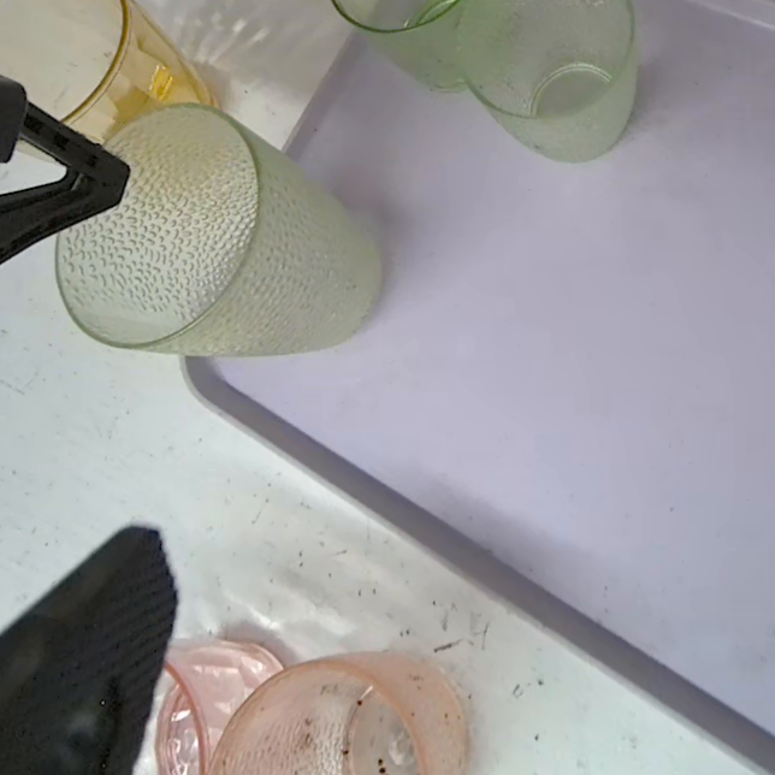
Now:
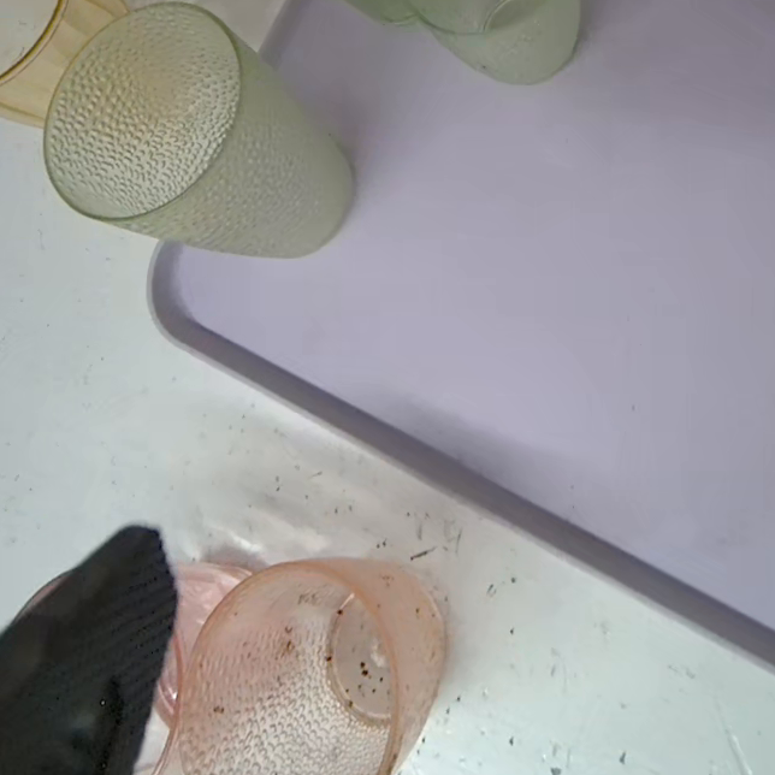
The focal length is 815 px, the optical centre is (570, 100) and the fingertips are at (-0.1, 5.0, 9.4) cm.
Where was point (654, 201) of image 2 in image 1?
[701, 294]
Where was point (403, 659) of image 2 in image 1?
[433, 768]
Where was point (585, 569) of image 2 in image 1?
[613, 676]
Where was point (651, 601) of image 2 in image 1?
[681, 715]
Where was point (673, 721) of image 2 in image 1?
out of view
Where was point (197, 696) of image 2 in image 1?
out of view
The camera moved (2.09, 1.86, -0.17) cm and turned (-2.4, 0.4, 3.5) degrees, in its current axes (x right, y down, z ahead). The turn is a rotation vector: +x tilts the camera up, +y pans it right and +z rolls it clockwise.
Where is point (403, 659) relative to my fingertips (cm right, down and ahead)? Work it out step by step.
In image 1: (433, 768)
Lens distortion: small
With the camera's turn undone = (433, 768) rotated by (2.4, -0.4, -3.5) degrees = (470, 720)
Parallax in x = 470 - 403 = 67 px
Pixels from centre = 470 - 570 = -100 px
Depth = (focal length × move right - pixels from centre × move ahead) / parallax = (815 × 2.09 - (-100) × (-0.17)) / 67 = (1703.35 - 17) / 67 = 1686.35 / 67 = 25.2 cm
Right of the camera ≈ -5.2 cm
Down from the camera ≈ 16.3 cm
From the fingertips = (right, down, depth) - fingertips = (-5.2, 16.3, 25.2) - (-0.1, 5.0, 9.4) = (-5.1, 11.3, 15.8) cm
Between the fingers? no
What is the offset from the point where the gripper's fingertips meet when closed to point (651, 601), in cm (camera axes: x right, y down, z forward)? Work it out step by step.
In image 1: (681, 715)
Lens distortion: small
With the camera's turn undone = (681, 715) rotated by (2.4, -0.4, -3.5) degrees = (707, 655)
Parallax in x = 707 - 651 = 56 px
Pixels from centre = 707 - 570 = 137 px
Depth = (focal length × move right - pixels from centre × move ahead) / parallax = (815 × 2.09 - 137 × (-0.17)) / 56 = (1703.35 - (-23.29)) / 56 = 1726.64 / 56 = 30.8 cm
Right of the camera ≈ 3.1 cm
Down from the camera ≈ 17.8 cm
From the fingertips = (right, down, depth) - fingertips = (3.1, 17.8, 30.8) - (-0.1, 5.0, 9.4) = (3.2, 12.8, 21.4) cm
Between the fingers? no
